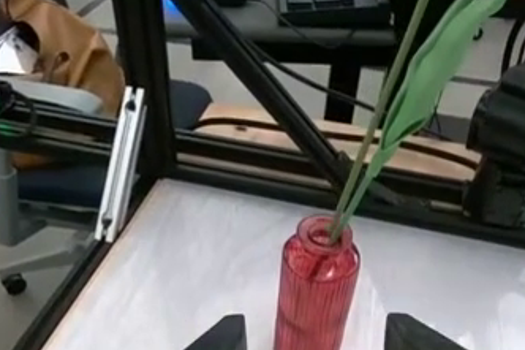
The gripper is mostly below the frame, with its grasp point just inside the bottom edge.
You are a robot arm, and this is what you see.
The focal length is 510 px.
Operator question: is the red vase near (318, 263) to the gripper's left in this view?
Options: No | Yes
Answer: No
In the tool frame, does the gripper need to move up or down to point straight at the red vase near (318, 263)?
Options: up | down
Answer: down
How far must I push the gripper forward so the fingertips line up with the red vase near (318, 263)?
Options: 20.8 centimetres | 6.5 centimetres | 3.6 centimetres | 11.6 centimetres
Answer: 20.8 centimetres
